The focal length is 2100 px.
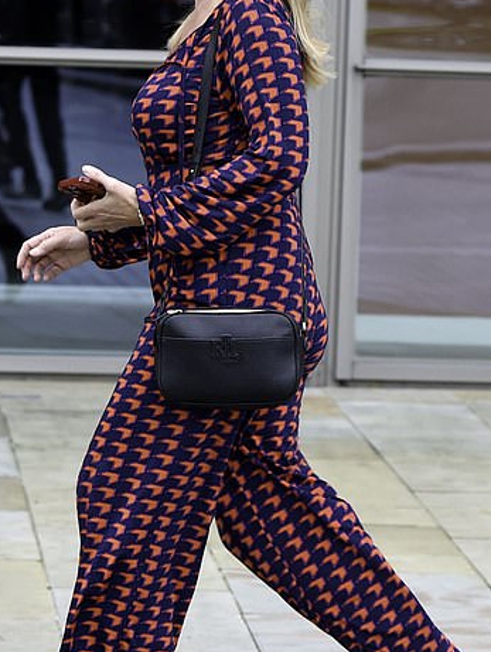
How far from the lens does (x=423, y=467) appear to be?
7.44m

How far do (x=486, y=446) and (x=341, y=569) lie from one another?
3.89 metres

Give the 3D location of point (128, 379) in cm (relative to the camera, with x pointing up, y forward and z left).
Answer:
(-10, 400, 22)

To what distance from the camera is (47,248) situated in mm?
4070

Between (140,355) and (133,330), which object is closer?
(140,355)

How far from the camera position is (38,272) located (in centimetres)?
419

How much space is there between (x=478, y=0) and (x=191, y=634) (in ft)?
14.3

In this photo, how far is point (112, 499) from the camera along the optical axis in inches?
157

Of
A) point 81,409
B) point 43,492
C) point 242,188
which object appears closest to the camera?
point 242,188

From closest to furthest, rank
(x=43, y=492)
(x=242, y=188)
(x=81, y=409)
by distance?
(x=242, y=188) < (x=43, y=492) < (x=81, y=409)

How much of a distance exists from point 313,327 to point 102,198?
1.58ft

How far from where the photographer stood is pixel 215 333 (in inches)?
153

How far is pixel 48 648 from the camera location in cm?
516

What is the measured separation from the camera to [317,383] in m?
8.93

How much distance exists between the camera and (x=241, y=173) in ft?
12.5

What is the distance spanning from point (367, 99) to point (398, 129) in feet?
0.63

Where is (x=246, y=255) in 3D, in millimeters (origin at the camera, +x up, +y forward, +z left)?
(133, 3952, -3)

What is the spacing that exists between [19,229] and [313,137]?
1334mm

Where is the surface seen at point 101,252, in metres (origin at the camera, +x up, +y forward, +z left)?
(0.15, 4.18, 0.29)

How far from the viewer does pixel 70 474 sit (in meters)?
7.10

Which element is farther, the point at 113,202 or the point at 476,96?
the point at 476,96

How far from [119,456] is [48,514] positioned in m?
2.62

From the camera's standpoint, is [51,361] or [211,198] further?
[51,361]
